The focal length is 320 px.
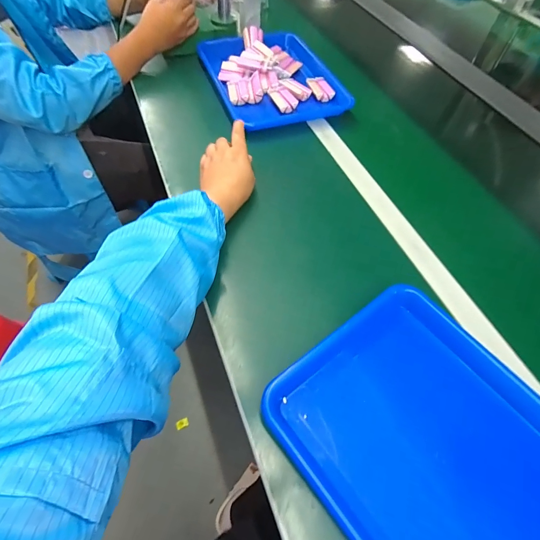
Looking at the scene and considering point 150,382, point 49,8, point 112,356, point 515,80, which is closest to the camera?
point 112,356

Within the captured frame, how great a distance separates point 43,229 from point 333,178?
86.4 centimetres

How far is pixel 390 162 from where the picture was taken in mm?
708

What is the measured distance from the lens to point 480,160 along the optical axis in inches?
62.01

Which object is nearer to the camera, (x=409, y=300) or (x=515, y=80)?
(x=409, y=300)

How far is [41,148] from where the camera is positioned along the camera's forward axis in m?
0.741

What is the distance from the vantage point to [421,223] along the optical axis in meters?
0.710

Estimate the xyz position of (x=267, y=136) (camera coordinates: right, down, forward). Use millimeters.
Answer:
(-5, -248, 595)

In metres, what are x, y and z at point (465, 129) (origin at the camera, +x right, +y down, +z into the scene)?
(0.964, -0.692, 1.585)

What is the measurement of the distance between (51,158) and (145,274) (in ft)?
2.184

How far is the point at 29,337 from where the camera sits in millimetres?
244

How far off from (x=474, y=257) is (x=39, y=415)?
72.8 centimetres

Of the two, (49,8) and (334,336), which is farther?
(49,8)

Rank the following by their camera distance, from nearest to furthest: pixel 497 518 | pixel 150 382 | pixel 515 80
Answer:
pixel 150 382 → pixel 497 518 → pixel 515 80

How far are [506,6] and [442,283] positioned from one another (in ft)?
4.286

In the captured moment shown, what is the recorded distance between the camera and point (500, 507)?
33.0 centimetres

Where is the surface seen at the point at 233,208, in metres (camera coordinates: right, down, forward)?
(-0.052, -0.088, 0.459)

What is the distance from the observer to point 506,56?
1.342 meters

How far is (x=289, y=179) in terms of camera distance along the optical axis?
0.554m

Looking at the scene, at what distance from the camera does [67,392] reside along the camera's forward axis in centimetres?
19.8

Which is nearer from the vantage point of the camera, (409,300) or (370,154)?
(409,300)

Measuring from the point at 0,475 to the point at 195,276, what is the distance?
0.212 meters

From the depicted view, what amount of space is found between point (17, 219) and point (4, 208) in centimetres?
7.1
